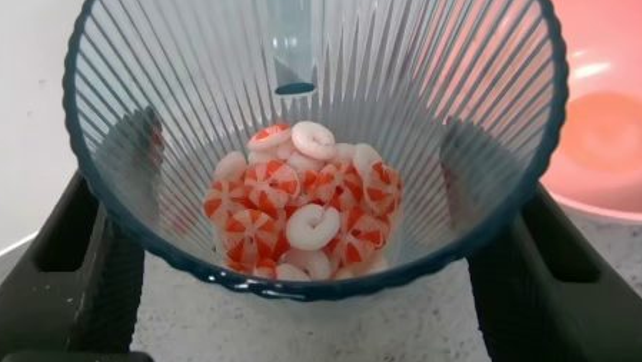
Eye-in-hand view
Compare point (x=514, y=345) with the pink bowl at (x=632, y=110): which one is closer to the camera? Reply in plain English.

Weighing point (x=514, y=345) against the pink bowl at (x=632, y=110) for camera distance, the nearer is point (x=514, y=345).

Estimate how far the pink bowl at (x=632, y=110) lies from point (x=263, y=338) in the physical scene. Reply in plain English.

The segment joining point (x=263, y=338) and the pink bowl at (x=632, y=110) has a length of 278 millimeters.

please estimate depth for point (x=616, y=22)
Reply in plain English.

From the lens, point (x=616, y=22) is about 280 millimeters away.

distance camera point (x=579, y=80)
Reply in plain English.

From where the picture was taken, point (x=579, y=80) is about 308 millimeters away.

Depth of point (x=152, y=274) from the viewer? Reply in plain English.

Looking through the camera, point (x=152, y=274) is about 392 millimeters away.

